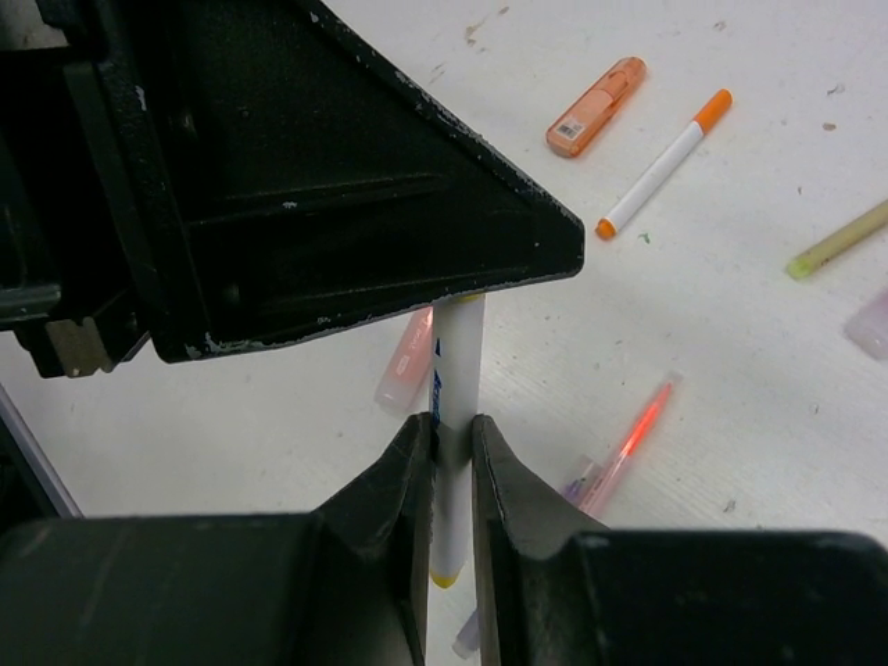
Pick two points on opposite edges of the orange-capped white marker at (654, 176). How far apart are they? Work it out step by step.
Physical size ≈ 12.5 cm
Opposite edges: (599, 237), (730, 93)
Apparent size = √((730 - 599)² + (237 - 93)²) = 195 px
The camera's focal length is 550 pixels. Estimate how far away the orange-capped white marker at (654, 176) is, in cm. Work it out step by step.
Depth = focal length × physical size / apparent size = 550 × 12.5 / 195 = 35.3 cm
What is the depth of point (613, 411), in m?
0.30
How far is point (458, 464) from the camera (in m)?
0.14
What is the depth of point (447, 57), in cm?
43.2
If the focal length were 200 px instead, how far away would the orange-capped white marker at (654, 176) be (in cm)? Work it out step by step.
Depth = focal length × physical size / apparent size = 200 × 12.5 / 195 = 12.8 cm
